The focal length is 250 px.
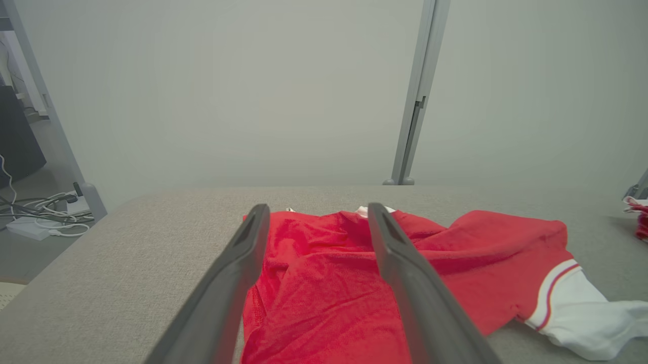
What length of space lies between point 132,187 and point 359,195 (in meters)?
0.727

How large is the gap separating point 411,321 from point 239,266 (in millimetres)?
51

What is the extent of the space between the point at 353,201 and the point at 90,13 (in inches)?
29.22

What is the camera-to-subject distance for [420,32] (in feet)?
2.053

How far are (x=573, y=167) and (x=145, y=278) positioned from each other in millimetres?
1265

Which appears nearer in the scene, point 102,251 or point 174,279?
point 174,279

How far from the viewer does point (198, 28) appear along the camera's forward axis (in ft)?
1.897

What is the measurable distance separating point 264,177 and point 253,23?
1.354 ft

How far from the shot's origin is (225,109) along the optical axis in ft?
2.218

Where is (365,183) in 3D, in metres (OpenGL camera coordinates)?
(0.137, 0.032, -0.816)

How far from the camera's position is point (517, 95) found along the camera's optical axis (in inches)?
28.47

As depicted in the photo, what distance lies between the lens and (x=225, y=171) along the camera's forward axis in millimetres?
761

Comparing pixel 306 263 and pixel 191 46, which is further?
pixel 191 46

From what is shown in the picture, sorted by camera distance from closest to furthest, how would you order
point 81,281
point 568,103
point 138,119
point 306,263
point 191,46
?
1. point 306,263
2. point 81,281
3. point 191,46
4. point 138,119
5. point 568,103

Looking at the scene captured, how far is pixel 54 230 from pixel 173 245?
40.11 inches

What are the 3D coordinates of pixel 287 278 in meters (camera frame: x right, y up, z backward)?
(-0.033, -0.076, -0.220)

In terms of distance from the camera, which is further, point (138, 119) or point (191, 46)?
point (138, 119)

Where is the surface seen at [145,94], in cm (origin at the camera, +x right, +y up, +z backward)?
(-46.9, 26.0, -63.5)

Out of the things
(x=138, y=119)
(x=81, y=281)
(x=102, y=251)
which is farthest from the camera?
(x=138, y=119)

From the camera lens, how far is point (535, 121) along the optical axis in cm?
76.4

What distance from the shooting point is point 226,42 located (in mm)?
599

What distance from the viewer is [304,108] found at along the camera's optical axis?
69.3 centimetres

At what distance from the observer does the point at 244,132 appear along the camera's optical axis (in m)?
0.711
